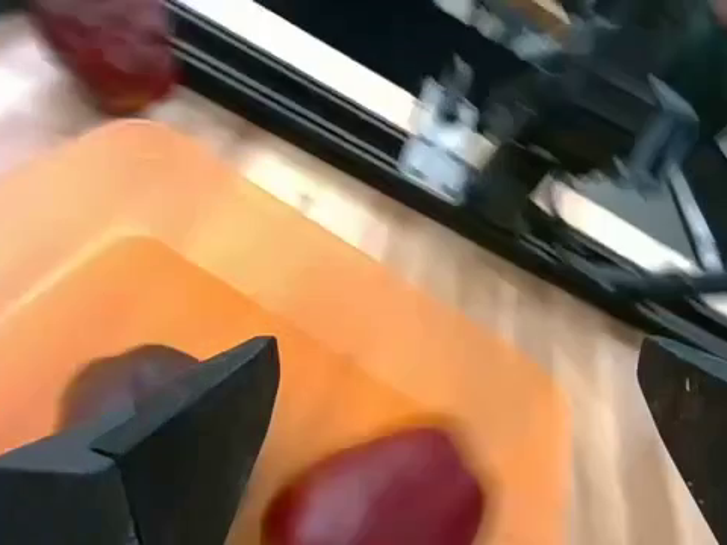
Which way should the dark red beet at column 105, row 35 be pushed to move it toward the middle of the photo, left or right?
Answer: right
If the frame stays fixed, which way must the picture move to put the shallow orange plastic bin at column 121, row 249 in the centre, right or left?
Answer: right
